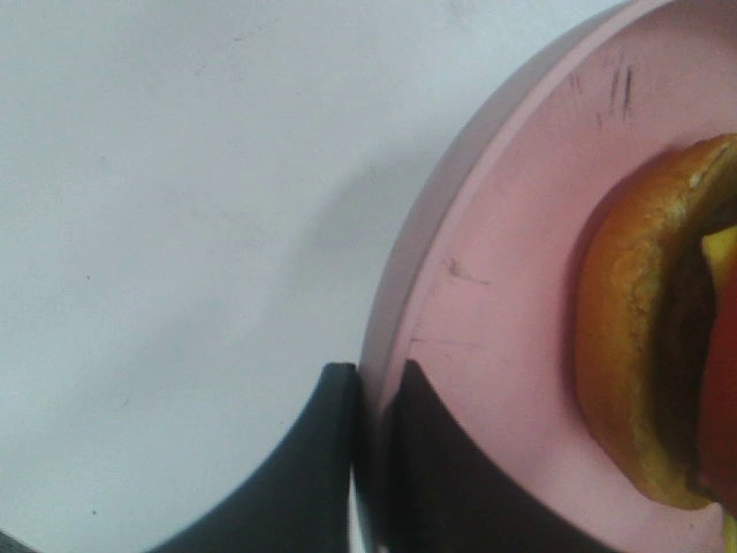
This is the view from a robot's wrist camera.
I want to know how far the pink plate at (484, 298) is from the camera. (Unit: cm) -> Roughly 12.7 cm
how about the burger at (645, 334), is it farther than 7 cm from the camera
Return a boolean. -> True
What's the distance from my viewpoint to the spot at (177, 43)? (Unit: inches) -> Roughly 9.1 in
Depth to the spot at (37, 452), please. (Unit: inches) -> Roughly 8.4 in
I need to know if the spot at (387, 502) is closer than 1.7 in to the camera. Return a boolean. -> False
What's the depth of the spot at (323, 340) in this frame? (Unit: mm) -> Roughly 280 mm
